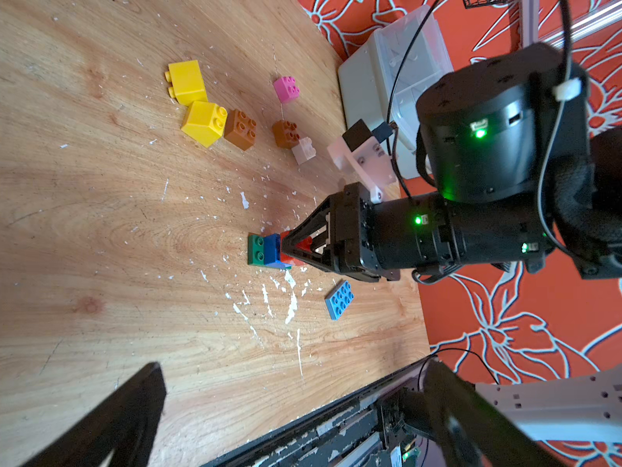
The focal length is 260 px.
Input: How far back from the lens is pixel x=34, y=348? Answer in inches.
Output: 5.7 inches
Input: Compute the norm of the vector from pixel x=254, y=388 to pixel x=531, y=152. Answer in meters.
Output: 0.288 meters
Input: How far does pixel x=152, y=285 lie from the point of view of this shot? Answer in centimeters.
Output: 20.6 centimeters
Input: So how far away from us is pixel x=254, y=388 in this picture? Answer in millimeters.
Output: 265 millimeters
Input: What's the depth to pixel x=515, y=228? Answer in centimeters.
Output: 19.4 centimeters
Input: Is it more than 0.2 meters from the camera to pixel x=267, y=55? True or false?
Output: true
